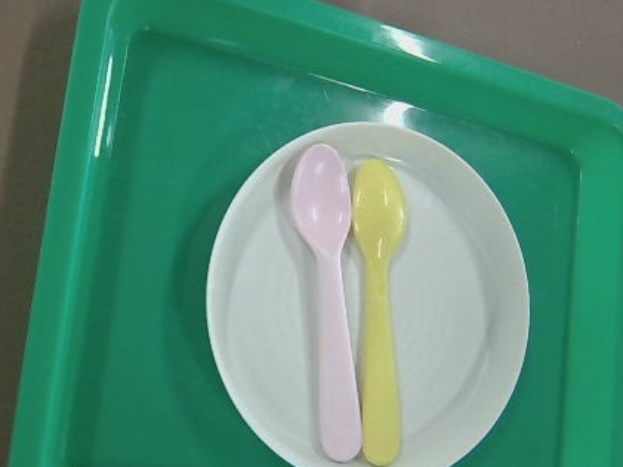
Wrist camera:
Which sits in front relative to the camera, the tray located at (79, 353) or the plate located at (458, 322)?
Looks like the tray.
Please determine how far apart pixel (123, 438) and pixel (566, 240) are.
287 millimeters
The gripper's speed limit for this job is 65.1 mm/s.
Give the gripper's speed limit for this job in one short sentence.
The gripper's speed limit is 65.1 mm/s.
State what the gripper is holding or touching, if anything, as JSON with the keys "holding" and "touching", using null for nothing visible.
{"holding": null, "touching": null}
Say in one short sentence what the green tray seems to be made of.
The green tray seems to be made of plastic.
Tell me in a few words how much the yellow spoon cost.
Can't tell from the photo.
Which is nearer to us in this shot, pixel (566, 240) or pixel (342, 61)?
pixel (342, 61)
